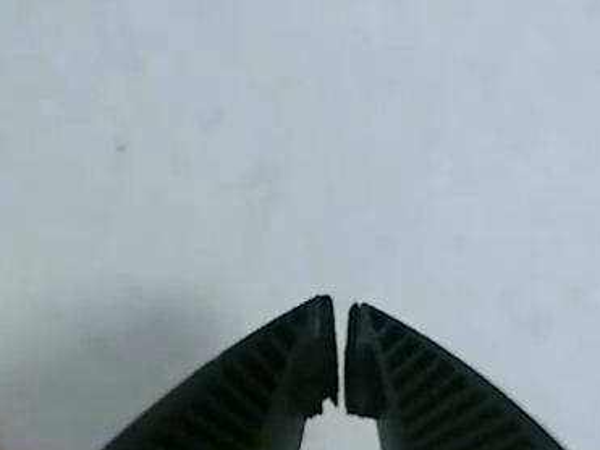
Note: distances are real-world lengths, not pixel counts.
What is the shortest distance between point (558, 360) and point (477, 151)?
0.056m

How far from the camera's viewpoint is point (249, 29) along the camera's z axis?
0.172m

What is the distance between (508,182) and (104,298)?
0.100 m

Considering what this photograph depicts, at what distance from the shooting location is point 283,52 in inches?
6.79

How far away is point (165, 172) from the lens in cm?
17.1

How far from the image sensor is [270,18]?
17.3cm

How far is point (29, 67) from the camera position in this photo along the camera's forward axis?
16.9cm

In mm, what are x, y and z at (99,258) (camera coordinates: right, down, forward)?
(-44, 7, 167)

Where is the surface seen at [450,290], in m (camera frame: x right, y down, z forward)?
(0.036, 0.016, 0.176)

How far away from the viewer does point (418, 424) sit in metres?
0.099

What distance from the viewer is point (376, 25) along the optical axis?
17.7cm

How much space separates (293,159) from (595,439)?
0.101 metres

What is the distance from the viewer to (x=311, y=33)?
0.174 m

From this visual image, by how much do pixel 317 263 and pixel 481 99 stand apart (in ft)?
0.193

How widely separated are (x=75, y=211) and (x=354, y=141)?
6.5cm

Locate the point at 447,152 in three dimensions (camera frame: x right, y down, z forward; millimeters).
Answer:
(36, -18, 179)

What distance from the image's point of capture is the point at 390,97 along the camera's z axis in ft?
0.580

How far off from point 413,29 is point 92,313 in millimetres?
100
